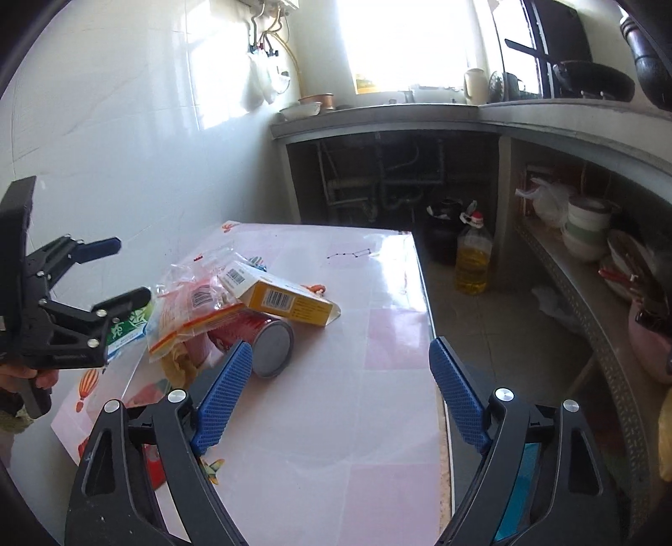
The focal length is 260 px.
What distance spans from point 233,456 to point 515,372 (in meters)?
0.824

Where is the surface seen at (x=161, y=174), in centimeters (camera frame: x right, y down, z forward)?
(-49.0, -27.2, 52.8)

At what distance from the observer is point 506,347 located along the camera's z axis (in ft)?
2.471

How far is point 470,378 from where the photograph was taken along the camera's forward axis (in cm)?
8.1

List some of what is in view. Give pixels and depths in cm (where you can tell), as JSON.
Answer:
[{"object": "oil bottle", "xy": [473, 260], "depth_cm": 98.0}, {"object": "yellow box", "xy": [286, 298], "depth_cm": 27.0}, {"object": "concrete counter", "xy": [420, 117], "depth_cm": 92.3}, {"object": "white tiled wall", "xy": [105, 126]}, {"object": "red can", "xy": [256, 336], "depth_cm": 23.6}, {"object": "pink table", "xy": [356, 378], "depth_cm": 25.3}]

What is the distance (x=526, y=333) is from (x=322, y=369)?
0.879 meters

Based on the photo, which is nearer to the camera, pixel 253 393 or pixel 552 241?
pixel 253 393

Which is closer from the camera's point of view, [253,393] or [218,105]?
[253,393]

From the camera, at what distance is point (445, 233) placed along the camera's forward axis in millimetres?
1115

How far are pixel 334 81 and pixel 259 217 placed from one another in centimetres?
105.7

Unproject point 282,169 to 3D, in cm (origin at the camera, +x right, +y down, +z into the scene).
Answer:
(-31.1, -53.0, 119.5)

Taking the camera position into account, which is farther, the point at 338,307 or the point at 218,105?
the point at 218,105

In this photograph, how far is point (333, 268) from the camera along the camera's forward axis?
17.63 inches

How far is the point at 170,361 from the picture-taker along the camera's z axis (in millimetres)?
236

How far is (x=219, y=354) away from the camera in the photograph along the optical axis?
303mm

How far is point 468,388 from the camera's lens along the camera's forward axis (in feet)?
0.255

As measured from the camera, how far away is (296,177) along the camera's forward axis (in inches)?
50.24

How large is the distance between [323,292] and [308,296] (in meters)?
0.095
